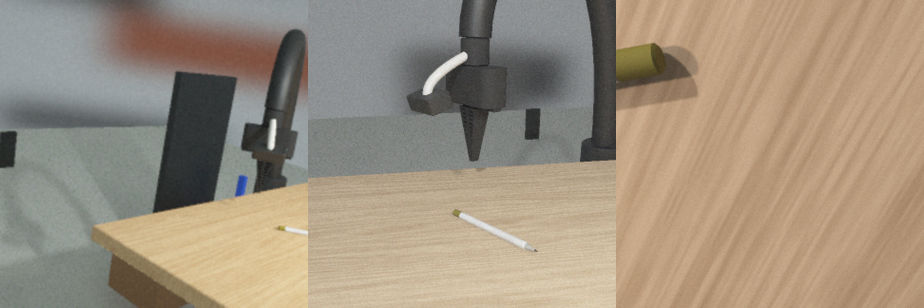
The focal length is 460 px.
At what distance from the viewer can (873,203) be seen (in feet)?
0.50

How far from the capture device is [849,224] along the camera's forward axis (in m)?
0.15

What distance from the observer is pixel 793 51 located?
0.14 meters

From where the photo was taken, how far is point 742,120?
152 millimetres

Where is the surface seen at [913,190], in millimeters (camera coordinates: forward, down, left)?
(149, 12, -48)

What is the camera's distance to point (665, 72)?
0.15 m

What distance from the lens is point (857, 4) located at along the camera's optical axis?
0.14 meters

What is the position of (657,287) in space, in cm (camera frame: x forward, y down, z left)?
(16.8, 4.9, 4.1)

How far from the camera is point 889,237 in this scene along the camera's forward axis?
15.4 cm

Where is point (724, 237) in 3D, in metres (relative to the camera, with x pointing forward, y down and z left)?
(0.161, 0.029, 0.016)

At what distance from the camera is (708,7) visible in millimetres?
146

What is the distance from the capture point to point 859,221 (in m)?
0.15
